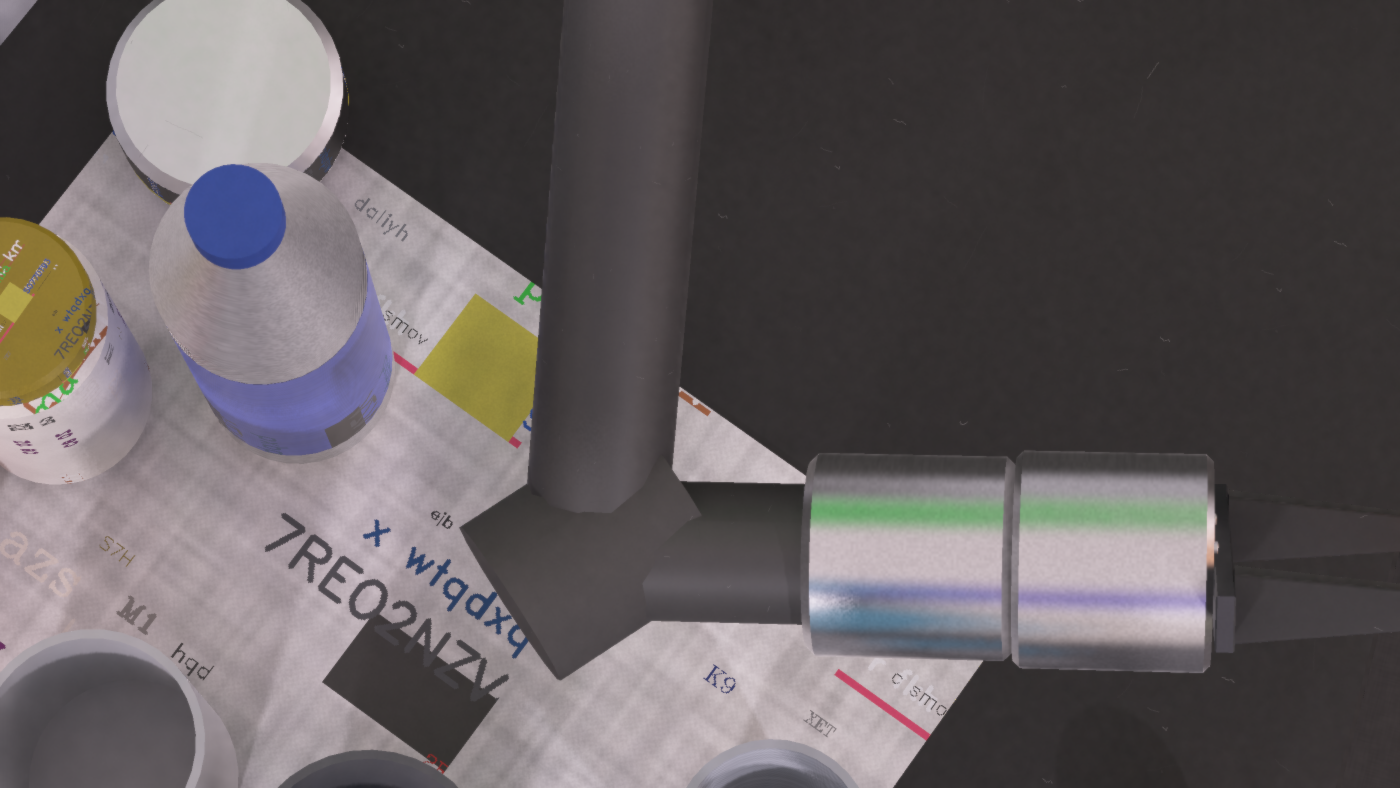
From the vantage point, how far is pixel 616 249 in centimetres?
116.6

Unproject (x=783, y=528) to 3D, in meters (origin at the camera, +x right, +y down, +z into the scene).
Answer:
(0.026, 0.043, 1.188)

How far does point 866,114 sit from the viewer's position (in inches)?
54.40

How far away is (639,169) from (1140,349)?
277 millimetres

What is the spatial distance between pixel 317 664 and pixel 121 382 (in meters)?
0.13

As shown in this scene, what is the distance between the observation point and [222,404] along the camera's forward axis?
127.8 cm

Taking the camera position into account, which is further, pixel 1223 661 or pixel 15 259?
pixel 1223 661

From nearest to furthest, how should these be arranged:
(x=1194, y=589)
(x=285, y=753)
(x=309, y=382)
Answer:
(x=1194, y=589), (x=309, y=382), (x=285, y=753)

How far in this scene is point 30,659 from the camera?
1.24 meters

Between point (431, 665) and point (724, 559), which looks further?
point (431, 665)

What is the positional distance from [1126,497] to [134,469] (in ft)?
1.25

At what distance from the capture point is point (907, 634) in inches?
46.54

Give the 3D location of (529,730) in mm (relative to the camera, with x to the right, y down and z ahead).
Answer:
(-60, 119, 1329)

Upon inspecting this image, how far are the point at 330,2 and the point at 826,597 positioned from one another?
0.35 m

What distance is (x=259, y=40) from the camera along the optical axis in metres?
1.35

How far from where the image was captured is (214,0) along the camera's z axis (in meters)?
1.35

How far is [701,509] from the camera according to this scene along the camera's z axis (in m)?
1.20
